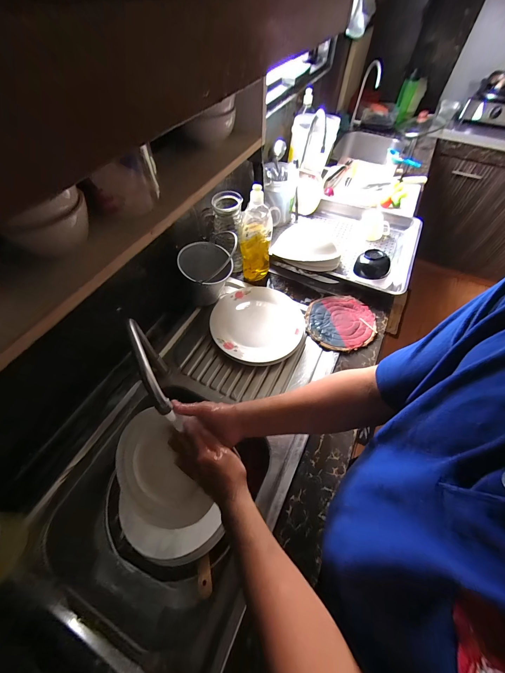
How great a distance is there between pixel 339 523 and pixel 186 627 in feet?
1.13

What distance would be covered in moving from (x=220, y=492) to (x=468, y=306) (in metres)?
0.41

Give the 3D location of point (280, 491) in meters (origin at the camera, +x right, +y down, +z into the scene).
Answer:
(0.056, 0.310, 0.518)

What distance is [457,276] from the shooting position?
1.80 m

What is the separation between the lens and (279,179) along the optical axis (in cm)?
88.8

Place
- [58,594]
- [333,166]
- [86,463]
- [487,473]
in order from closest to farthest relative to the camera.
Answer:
[487,473], [58,594], [86,463], [333,166]

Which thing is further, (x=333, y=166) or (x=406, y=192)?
(x=333, y=166)

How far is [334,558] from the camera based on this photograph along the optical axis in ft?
1.00

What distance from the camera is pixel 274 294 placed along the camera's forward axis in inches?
29.51

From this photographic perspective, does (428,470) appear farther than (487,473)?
Yes

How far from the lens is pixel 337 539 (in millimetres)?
322

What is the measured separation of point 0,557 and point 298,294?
0.82 m

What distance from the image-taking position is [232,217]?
69.8 cm

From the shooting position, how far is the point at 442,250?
1803 mm

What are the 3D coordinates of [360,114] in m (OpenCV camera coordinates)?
(0.600, -1.229, 1.440)

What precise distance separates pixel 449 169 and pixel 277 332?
1.66 m

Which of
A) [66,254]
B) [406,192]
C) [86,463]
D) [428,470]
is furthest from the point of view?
[406,192]

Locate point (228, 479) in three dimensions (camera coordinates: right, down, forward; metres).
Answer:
(-0.037, 0.222, 0.403)

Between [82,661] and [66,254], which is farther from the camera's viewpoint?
[82,661]

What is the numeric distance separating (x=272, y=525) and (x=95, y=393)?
48.2 centimetres

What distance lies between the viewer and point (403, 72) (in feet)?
4.88

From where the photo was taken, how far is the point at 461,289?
1739 mm

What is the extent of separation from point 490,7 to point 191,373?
8.075 feet
